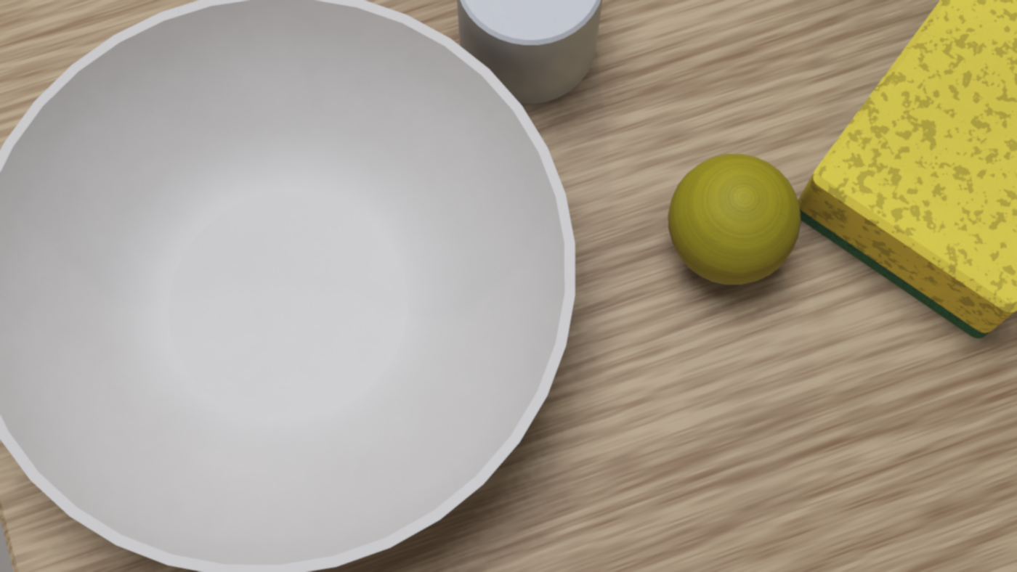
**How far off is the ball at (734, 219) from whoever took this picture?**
approx. 43.5 centimeters

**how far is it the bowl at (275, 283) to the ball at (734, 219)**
approx. 14.4 centimeters

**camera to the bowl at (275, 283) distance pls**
approx. 46.6 centimeters

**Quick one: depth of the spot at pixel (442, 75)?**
approx. 45.2 centimeters

